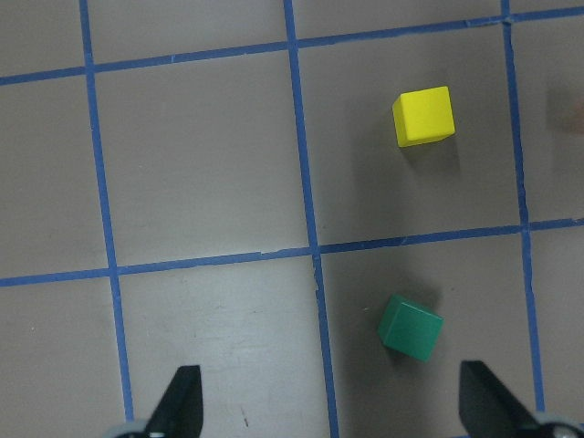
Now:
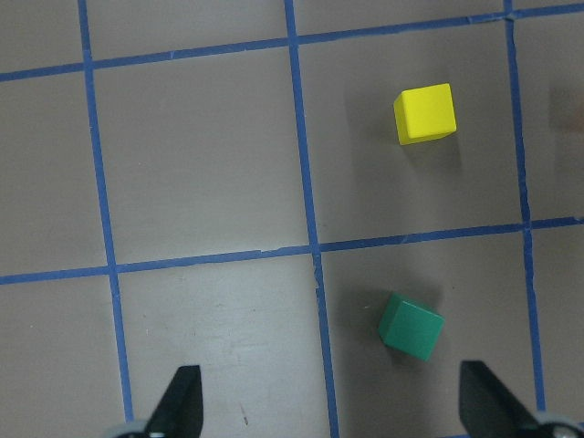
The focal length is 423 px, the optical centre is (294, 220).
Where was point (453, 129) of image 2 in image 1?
[452, 131]
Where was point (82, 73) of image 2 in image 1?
[83, 77]
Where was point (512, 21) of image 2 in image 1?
[509, 24]
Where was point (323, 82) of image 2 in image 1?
[322, 85]
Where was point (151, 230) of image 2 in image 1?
[151, 232]
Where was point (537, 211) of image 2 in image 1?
[536, 212]
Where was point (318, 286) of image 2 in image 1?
[317, 287]
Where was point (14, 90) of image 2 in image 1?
[16, 94]
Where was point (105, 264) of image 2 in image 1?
[106, 266]
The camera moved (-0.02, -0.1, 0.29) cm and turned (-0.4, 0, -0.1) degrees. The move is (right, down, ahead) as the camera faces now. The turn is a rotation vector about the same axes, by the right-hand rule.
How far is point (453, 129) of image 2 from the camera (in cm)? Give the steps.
Same point in image 1: (452, 131)
Lens distortion: small
With the camera's turn undone = (452, 131) rotated by (0.4, 0, 0.1) degrees = (452, 128)
Disparity in x = 452 - 453 = -1 px, too small to triangulate
Depth: about 42.8 cm
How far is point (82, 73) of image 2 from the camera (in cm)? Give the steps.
Same point in image 1: (83, 77)
Lens distortion: small
With the camera's turn undone = (83, 77) rotated by (0.4, 0, 0.1) degrees = (83, 73)
Disparity in x = 83 - 82 = 1 px, too small to triangulate
Depth: about 48.5 cm
